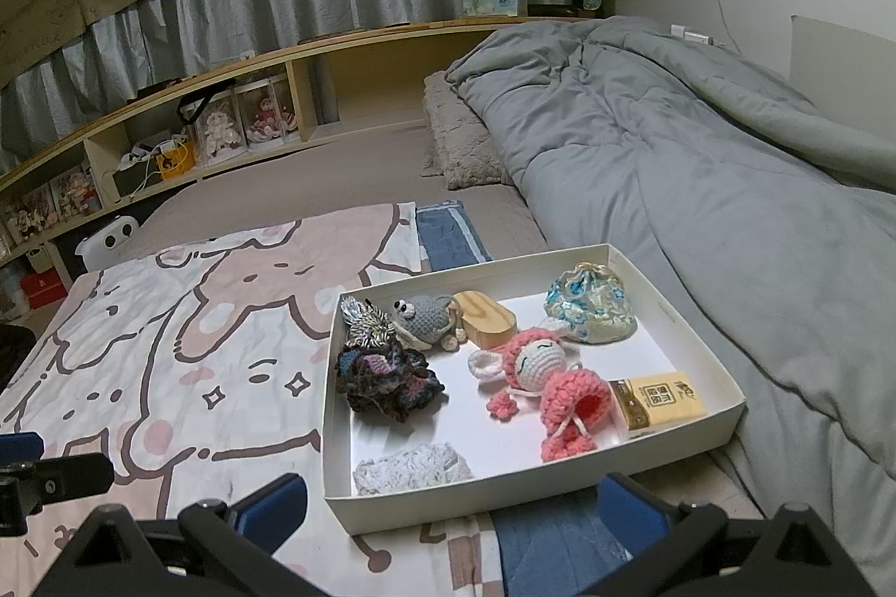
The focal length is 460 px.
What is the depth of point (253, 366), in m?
0.481
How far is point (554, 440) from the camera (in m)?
0.334
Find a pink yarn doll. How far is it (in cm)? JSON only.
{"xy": [546, 379], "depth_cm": 36.6}
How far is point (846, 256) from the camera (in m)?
0.291
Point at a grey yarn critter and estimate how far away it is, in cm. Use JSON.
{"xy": [426, 318], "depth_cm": 43.4}
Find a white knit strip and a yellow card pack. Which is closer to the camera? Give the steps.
White knit strip: at (413, 466), depth ~ 30.5 cm
Yellow card pack: at (664, 401), depth ~ 33.7 cm
Comparison: 30.5 < 33.7
Answer: white knit strip
